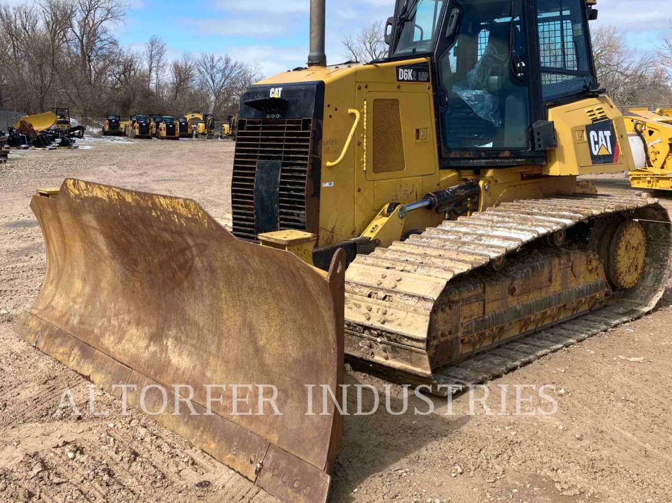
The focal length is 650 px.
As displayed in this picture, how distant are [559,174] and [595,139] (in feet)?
1.61

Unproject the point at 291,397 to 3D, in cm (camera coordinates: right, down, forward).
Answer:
(-22, 70, 318)

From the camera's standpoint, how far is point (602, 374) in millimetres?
4620

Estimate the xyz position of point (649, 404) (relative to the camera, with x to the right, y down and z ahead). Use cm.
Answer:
(189, 92, 417)

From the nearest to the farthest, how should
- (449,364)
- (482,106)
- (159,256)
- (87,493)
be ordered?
1. (87,493)
2. (159,256)
3. (449,364)
4. (482,106)

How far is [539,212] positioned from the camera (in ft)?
17.0

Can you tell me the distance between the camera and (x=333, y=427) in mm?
2973

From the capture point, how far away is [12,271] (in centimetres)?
675

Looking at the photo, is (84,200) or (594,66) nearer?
(84,200)

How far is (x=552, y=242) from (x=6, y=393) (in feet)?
13.3

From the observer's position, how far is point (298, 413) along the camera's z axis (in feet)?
10.2

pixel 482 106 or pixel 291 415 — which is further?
pixel 482 106

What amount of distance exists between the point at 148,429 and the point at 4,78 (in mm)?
53694

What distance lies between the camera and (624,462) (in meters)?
3.44

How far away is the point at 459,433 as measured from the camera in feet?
12.0

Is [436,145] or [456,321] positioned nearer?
[456,321]

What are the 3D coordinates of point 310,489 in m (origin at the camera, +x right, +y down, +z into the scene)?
(-0.11, 1.04, 2.91)

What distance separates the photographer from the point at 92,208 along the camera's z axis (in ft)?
13.6

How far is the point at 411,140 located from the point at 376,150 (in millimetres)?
361

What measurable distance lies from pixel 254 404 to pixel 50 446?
1078 millimetres

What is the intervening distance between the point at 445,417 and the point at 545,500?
840 millimetres

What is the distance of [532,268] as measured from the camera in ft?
16.3

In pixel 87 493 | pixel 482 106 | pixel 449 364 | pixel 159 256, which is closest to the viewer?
pixel 87 493
